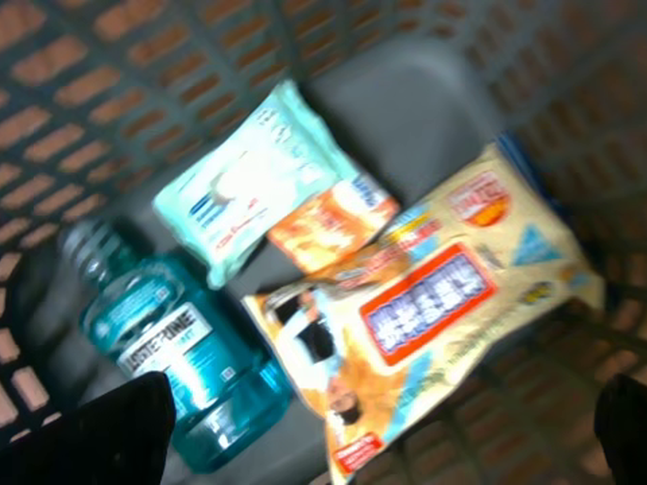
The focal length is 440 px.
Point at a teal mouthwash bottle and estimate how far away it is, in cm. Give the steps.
Position in the image: (155, 324)
Edges: (85, 222), (254, 438)
Apparent span = √((254 − 85)² + (438 − 222)²) = 274 px
Actual span ≈ 17.3 cm
Depth = focal length × actual span / apparent span = 440 × 17.3 / 274 = 27.8 cm
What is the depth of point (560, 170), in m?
0.291
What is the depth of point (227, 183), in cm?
27.2
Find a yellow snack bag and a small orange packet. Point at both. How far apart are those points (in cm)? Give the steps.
Yellow snack bag: at (383, 329), depth ≈ 26.3 cm
Small orange packet: at (329, 228), depth ≈ 27.9 cm
Offset across the image ≈ 7.0 cm
Depth offset = 27.9 − 26.3 = 1.6 cm
Total distance = √(offset across the image² + depth offset²) = √(7.0² + 1.6²) = 7.2 cm
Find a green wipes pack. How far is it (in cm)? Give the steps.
Position in the image: (278, 162)
Edges: (180, 242), (324, 124)
Apparent span = √((324 − 180)² + (242 − 124)²) = 186 px
Actual span ≈ 11.9 cm
Depth = focal length × actual span / apparent span = 440 × 11.9 / 186 = 28.2 cm
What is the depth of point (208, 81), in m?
0.230
